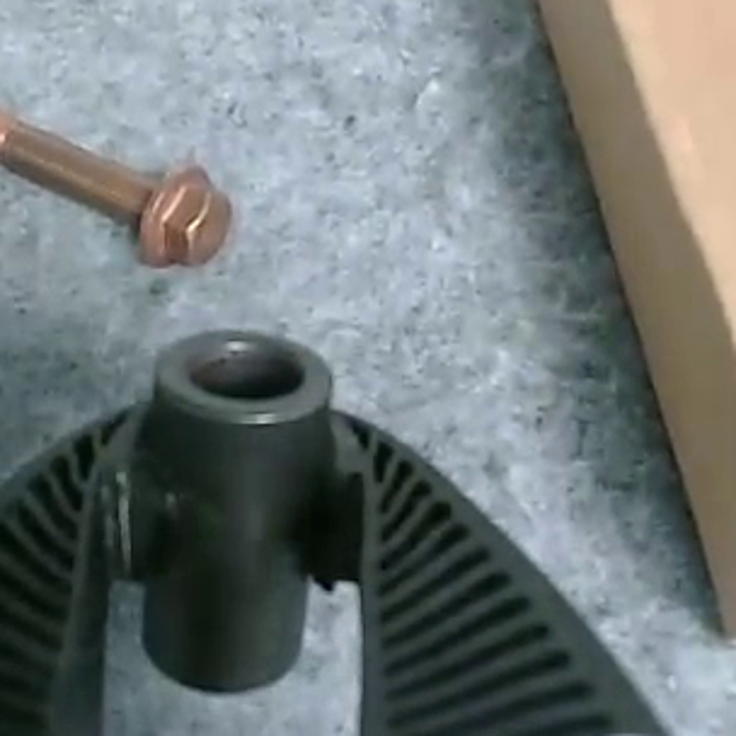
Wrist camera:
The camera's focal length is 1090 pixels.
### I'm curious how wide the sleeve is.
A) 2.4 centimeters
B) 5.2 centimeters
A

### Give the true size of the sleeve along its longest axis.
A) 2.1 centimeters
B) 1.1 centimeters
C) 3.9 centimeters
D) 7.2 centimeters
C

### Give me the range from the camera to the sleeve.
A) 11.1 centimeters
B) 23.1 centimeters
A

